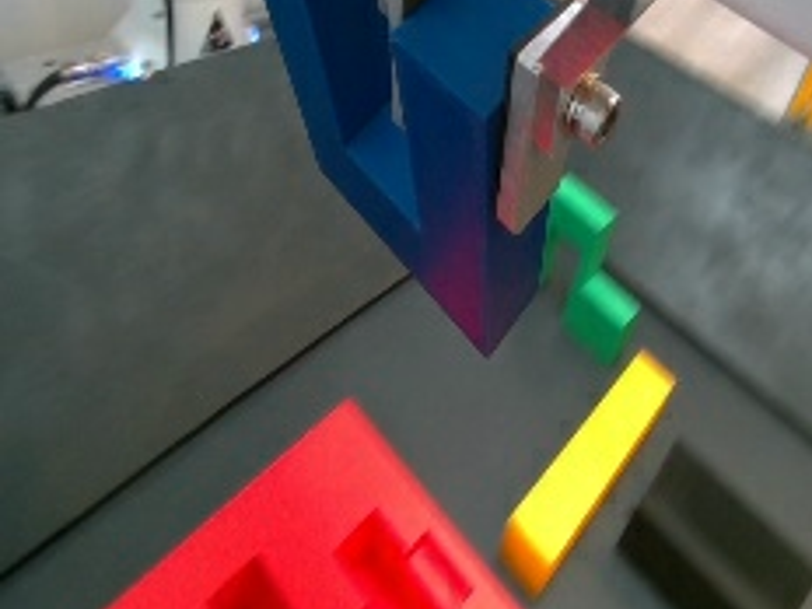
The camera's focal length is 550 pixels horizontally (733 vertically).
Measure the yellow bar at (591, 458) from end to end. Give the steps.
Physical size ≈ 20.3 cm
Edges: (513, 572), (656, 365)
Size in pixels = √((656 − 513)² + (572 − 365)²) = 252 px
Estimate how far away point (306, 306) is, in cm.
49.3
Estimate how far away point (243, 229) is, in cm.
46.1
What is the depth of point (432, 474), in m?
0.444
